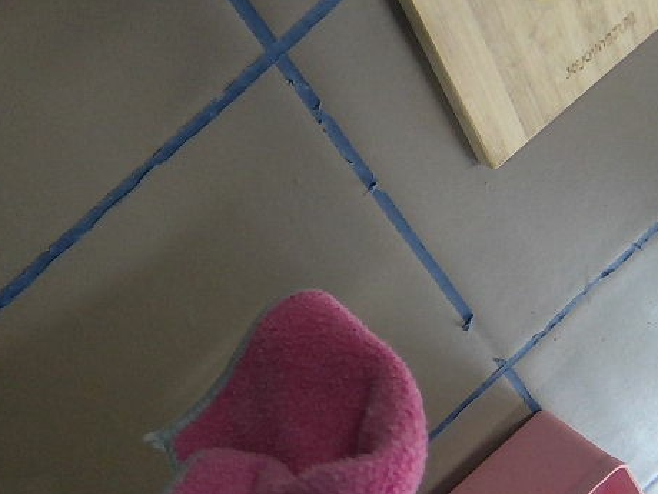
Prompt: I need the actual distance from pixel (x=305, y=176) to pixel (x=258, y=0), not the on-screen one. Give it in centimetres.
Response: Close to 12.2 centimeters.

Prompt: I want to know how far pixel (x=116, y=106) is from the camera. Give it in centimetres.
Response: Estimated at 38.9 centimeters.

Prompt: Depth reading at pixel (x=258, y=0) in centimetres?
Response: Looks like 40.0 centimeters.

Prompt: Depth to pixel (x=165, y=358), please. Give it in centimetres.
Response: The camera is 47.8 centimeters from pixel (x=165, y=358).

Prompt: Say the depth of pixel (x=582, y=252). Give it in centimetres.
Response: About 63.4 centimeters.

